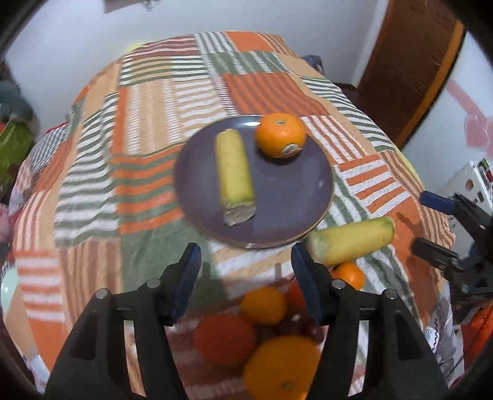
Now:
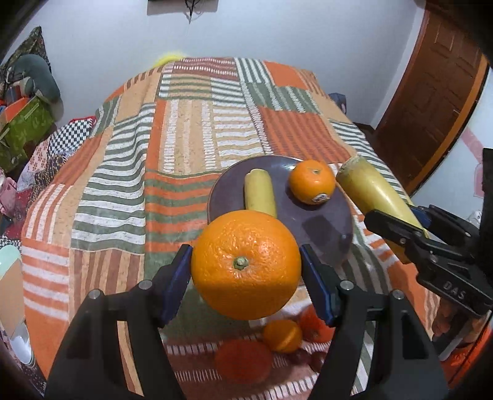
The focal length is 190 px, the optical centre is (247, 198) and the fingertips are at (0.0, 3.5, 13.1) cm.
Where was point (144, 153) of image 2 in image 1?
[110, 140]
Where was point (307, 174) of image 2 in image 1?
[272, 126]
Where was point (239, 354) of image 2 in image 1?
[220, 333]
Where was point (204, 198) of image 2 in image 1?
[170, 170]
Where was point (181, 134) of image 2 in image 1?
[145, 115]
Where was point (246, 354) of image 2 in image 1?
[228, 332]
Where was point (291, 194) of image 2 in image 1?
[261, 151]
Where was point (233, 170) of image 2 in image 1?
[197, 137]
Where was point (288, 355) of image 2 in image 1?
[273, 328]
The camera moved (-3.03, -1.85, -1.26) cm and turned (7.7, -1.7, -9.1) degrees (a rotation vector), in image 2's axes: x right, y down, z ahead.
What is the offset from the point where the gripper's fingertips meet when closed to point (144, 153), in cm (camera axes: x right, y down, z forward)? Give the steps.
In image 1: (110, 140)
Lens distortion: too large to triangulate
Depth by eye ≈ 24.8 cm
Right of the camera ≈ -15.4 cm
Down from the camera ≈ -6.8 cm
From the fingertips = (right, down, depth) - fingertips = (-15.4, -6.8, 24.8) - (0.0, 3.5, 13.1) = (-15.4, -10.3, 11.7) cm
Between the fingers? no
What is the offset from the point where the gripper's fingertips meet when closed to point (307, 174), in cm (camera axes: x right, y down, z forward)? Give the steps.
In image 1: (272, 126)
Lens distortion: small
Without the rotation = (272, 126) rotated by (-7.7, 1.7, 9.1) degrees = (285, 159)
Disparity in x = 285 - 307 = -22 px
Pixels from centre = 285 - 247 = 38 px
Depth = (focal length · move right - pixels from centre · move ahead) / disparity = (190 · (-3.03) - 38 · (-1.26)) / (-22) = (-575.7 - (-47.88)) / (-22) = -527.82 / (-22) = 24.0 cm
Right of the camera ≈ 7.9 cm
Down from the camera ≈ -3.2 cm
From the fingertips = (right, down, depth) - fingertips = (7.9, -3.2, 24.0) - (0.0, 3.5, 13.1) = (7.9, -6.7, 10.9) cm
Between the fingers? no
